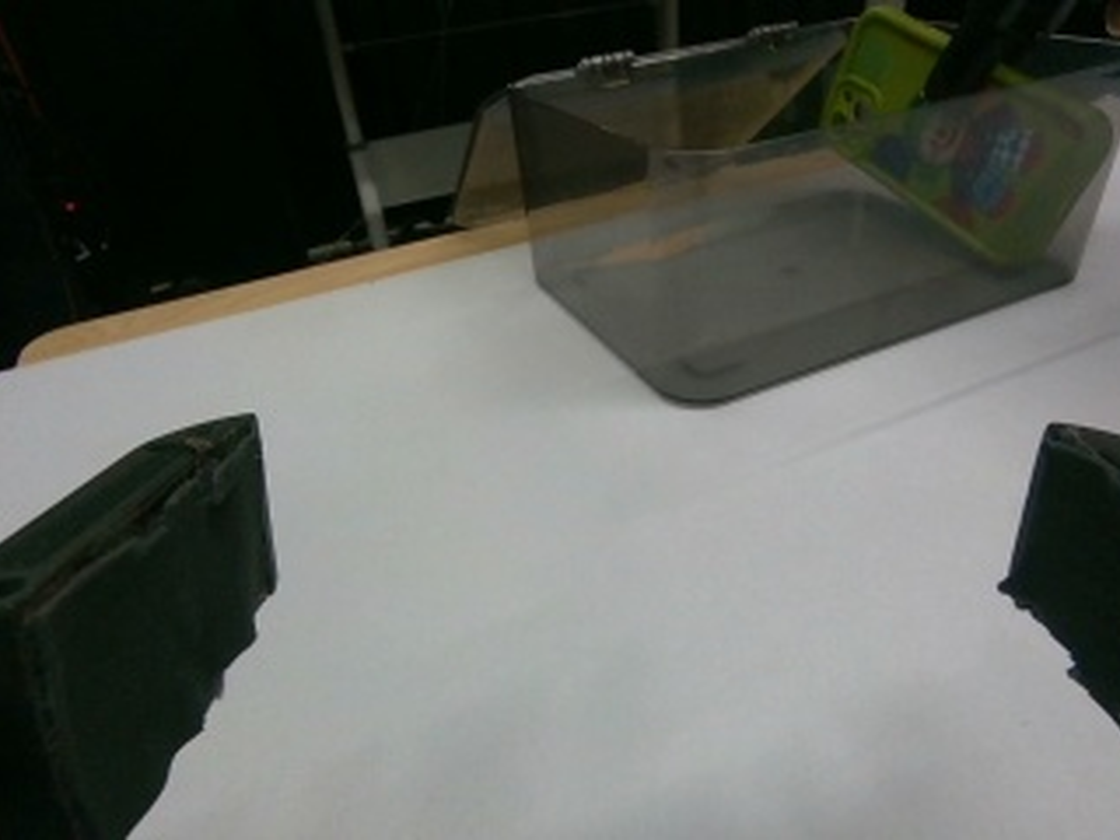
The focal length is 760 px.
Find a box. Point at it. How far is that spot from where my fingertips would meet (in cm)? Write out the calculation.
Where the fingertips would meet: pixel (635, 471), depth ≈ 11.4 cm
Box: pixel (747, 260), depth ≈ 26.7 cm
Forward = object depth − fingertip depth = 26.7 − 11.4 = 15.3 cm
Right of the fingertips ≈ 5.2 cm
Down from the fingertips ≈ -6.4 cm
Straight-line distance = √(forward² + right² + down²) = √(15.3² + 5.2² + (-6.4)²) = 17.4 cm
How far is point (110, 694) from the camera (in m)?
0.06
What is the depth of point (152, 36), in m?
1.49
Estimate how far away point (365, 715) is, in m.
0.20
